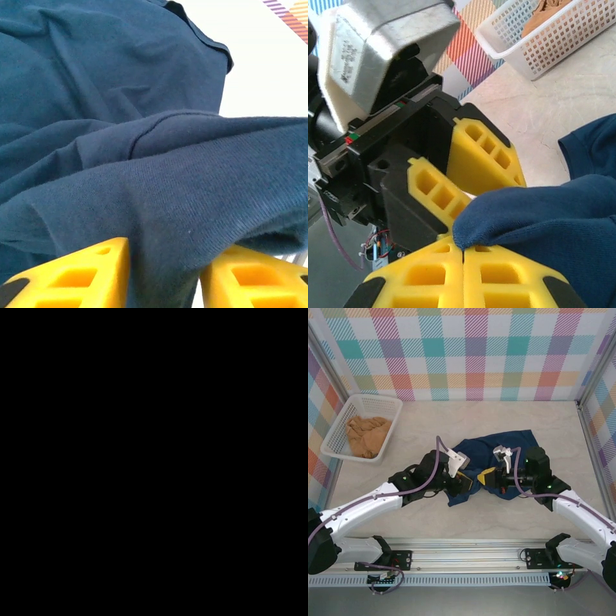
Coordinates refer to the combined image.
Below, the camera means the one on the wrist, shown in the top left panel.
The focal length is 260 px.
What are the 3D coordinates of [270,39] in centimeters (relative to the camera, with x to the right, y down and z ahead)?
(21.7, -21.4, 46.7)

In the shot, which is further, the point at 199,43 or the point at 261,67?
the point at 261,67

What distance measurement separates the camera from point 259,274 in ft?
0.23

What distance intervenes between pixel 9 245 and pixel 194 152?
188 mm

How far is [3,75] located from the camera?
0.883ft

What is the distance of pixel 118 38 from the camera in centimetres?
34.3

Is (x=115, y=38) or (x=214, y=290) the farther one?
(x=115, y=38)

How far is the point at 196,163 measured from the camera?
0.07 meters

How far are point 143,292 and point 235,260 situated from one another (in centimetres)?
3.7

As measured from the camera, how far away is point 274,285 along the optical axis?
2.44 inches

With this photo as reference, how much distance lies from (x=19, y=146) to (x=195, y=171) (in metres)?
0.22

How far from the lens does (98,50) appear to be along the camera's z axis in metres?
0.33

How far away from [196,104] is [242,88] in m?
0.11

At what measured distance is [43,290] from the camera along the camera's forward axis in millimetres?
60

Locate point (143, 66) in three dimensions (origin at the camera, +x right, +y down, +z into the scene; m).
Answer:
(-0.014, -0.116, 0.338)

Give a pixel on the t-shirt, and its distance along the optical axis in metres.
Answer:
[87,95], 0.281 metres

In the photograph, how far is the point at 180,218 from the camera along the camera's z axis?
0.236 ft

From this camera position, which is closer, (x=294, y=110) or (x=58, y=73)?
(x=58, y=73)
